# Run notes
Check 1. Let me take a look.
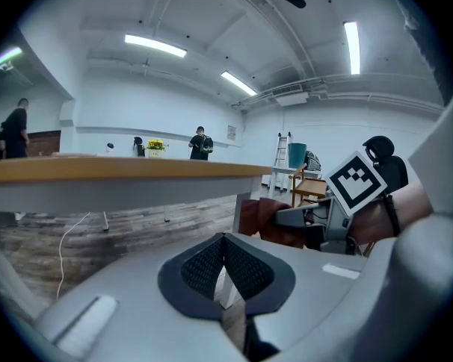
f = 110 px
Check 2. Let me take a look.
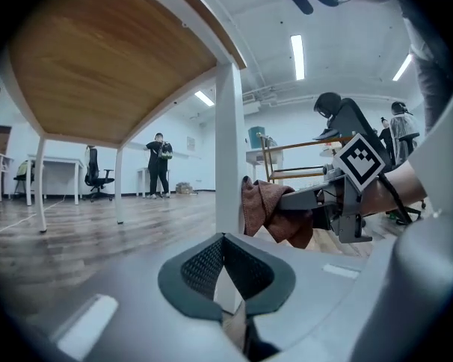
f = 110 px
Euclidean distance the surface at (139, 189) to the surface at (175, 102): 3.28 m
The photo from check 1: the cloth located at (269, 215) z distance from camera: 0.21 m
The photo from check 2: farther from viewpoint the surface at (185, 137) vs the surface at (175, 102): the surface at (185, 137)
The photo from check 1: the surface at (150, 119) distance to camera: 2.42 m
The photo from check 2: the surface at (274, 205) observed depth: 0.18 m
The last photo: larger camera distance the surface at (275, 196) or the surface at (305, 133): the surface at (305, 133)
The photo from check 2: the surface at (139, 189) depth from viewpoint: 2.69 m
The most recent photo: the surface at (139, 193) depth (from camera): 2.69 m
